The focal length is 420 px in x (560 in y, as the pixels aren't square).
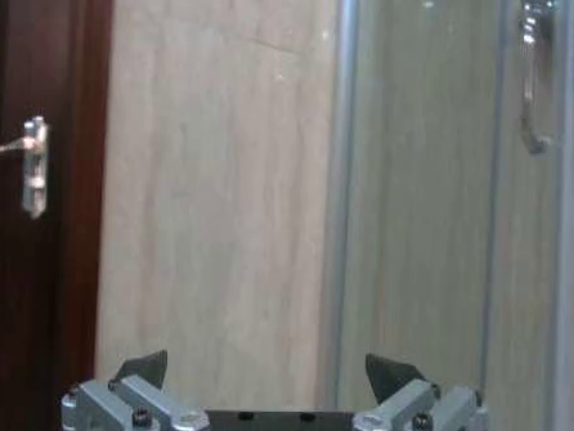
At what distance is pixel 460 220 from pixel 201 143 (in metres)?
0.49

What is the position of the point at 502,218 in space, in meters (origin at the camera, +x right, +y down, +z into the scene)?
(0.330, 0.004, 0.684)

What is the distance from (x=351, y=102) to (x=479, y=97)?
1.019 feet

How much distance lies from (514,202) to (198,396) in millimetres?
619

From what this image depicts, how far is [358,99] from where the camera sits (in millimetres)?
982

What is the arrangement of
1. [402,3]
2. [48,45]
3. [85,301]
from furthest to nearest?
1. [402,3]
2. [48,45]
3. [85,301]

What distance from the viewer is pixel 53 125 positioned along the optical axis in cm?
78.9

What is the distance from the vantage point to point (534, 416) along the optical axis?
64.1 cm

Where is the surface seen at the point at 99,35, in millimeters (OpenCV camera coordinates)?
(-341, -246, 737)

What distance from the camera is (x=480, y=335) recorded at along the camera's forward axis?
69.4 centimetres

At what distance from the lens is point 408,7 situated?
915 millimetres

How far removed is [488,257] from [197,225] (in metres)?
0.52

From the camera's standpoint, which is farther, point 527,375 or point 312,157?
point 312,157

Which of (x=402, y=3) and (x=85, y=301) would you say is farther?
(x=402, y=3)

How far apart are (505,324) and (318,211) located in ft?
1.39

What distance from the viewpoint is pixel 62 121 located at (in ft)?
2.62

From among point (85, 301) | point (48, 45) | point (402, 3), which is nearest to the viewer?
point (85, 301)

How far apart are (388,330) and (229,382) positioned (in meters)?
0.34

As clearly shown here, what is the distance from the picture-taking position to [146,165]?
0.79 meters

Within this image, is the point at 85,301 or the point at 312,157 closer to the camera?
the point at 85,301

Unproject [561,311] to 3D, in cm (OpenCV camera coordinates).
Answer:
(38.4, 10.3, 62.9)

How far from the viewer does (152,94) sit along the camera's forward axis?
0.80 m

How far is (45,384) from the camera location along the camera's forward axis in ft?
2.55
